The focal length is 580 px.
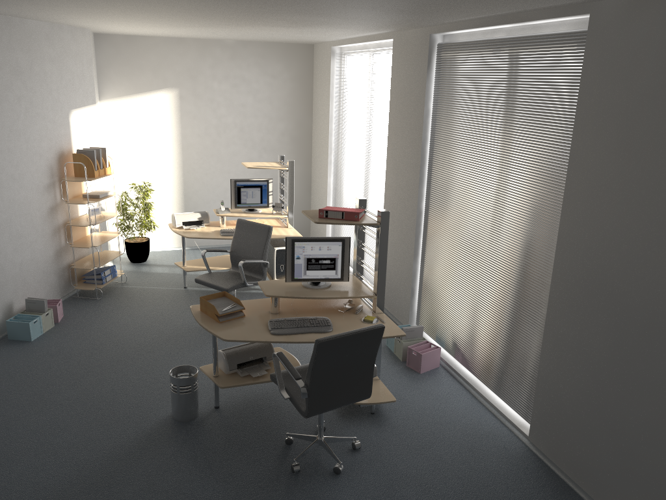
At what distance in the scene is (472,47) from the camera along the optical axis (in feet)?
15.4

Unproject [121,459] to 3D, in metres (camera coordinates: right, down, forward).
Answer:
(-1.43, 1.42, 3.91)

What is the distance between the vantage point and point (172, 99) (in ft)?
26.4

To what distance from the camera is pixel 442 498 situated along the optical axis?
3641 mm

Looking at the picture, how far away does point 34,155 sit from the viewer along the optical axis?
595 cm

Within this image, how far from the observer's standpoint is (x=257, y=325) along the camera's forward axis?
4.31 meters

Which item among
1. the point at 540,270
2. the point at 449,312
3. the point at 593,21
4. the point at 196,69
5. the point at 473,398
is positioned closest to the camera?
the point at 593,21

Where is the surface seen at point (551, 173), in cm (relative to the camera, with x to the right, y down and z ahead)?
(148, -52, 391)

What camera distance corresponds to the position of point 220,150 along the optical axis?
8445 mm

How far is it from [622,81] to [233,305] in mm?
3026

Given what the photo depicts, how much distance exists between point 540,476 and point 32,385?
13.2ft

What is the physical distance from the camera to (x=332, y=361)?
3.52 m

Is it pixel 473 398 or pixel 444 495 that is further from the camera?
pixel 473 398

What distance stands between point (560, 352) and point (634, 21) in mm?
2048

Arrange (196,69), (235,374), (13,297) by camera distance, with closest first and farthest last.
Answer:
(235,374)
(13,297)
(196,69)

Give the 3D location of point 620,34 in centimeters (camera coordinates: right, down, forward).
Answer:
(160, -119, 320)

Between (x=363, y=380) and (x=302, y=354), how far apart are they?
5.88 feet

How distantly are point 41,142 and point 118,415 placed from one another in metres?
3.23

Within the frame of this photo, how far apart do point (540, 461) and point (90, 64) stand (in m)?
6.34

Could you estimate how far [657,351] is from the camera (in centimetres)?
310

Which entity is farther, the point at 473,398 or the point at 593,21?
the point at 473,398

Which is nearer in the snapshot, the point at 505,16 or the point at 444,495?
the point at 444,495

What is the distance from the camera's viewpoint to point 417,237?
18.9ft
